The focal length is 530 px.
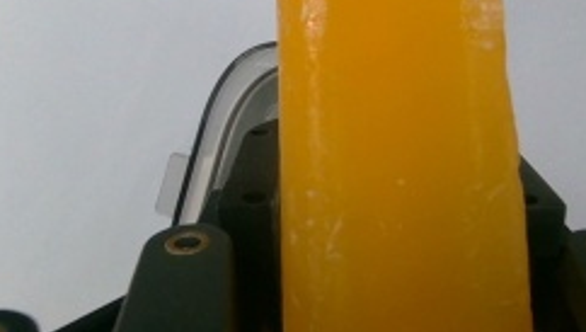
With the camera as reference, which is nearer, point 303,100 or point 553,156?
point 303,100

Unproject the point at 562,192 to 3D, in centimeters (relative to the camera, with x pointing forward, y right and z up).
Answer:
(21.2, 11.3, -1.1)

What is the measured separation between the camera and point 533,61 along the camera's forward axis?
227mm

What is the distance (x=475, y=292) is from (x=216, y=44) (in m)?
0.208

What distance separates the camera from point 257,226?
0.275 feet

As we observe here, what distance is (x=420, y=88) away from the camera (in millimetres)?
74

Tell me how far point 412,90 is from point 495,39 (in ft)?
0.048

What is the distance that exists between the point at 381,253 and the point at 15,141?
23.2 cm

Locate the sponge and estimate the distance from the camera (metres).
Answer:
(398, 187), 0.072 metres

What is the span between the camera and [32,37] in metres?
0.269

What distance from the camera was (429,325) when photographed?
0.069 meters

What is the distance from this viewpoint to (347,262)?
71 millimetres

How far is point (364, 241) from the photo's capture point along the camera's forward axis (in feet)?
0.234

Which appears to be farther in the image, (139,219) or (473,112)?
(139,219)

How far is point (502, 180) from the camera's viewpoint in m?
0.072

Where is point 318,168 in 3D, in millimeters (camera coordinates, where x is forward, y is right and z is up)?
(74, 4, 0)

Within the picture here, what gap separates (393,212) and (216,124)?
118 mm

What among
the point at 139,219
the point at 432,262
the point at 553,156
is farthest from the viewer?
the point at 139,219
